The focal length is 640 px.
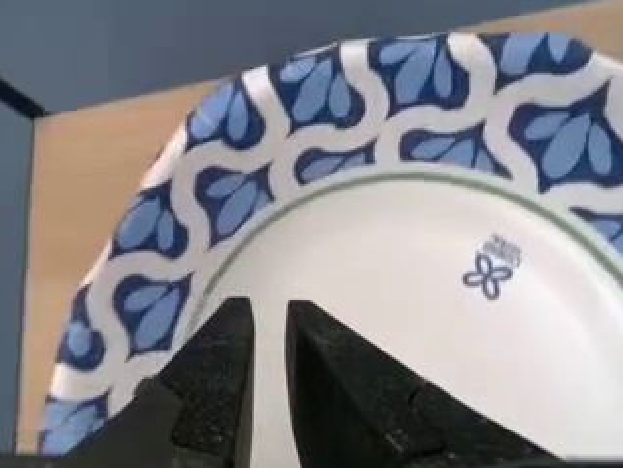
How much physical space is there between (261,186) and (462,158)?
5.7 centimetres

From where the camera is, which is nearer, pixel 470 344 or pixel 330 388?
pixel 330 388

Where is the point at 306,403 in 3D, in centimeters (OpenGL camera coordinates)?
(-0.1, -2.4, -9.3)

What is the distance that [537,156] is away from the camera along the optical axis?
0.186 meters

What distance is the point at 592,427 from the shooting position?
0.177 meters

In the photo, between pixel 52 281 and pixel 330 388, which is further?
pixel 52 281

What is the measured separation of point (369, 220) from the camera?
7.51 inches

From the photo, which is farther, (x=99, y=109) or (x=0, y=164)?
(x=0, y=164)

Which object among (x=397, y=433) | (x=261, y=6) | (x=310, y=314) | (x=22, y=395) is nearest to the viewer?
(x=397, y=433)

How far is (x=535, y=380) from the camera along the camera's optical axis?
0.184 metres

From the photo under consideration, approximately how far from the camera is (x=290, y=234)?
18.8 cm

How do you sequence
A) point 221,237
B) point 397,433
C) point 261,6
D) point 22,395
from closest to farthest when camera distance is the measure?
point 397,433
point 221,237
point 22,395
point 261,6

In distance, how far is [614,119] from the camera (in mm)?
177

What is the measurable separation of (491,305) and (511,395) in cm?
2.5

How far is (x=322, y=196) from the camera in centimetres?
18.7

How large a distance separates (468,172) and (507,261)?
27mm

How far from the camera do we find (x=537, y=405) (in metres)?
0.182

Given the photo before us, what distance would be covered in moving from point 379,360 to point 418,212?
11.3 centimetres

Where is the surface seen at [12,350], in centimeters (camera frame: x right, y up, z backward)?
(-13.5, -5.3, -27.4)

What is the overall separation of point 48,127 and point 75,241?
0.052 m

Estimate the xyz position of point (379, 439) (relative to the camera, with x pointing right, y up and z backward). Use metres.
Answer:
(0.006, -0.020, -0.065)

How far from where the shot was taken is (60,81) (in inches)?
12.14

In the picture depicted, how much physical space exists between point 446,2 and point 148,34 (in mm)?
137
